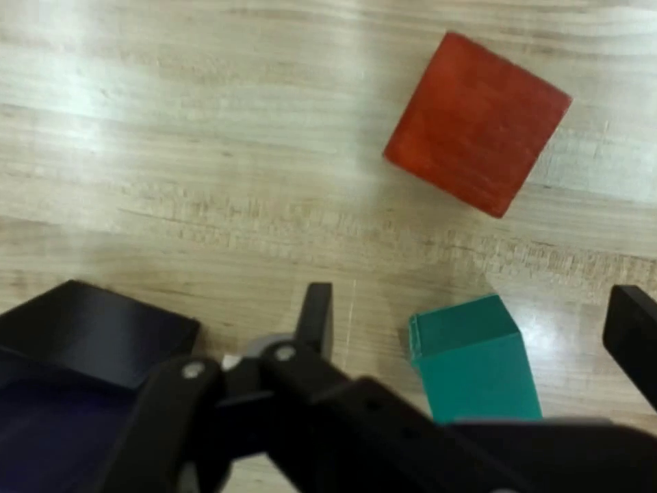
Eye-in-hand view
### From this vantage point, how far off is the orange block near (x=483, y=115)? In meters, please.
0.176 meters

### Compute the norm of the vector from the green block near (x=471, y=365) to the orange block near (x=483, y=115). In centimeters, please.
9.5 centimeters

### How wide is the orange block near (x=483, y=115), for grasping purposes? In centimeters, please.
5.0 centimeters

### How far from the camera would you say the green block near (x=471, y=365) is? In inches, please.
7.8 inches

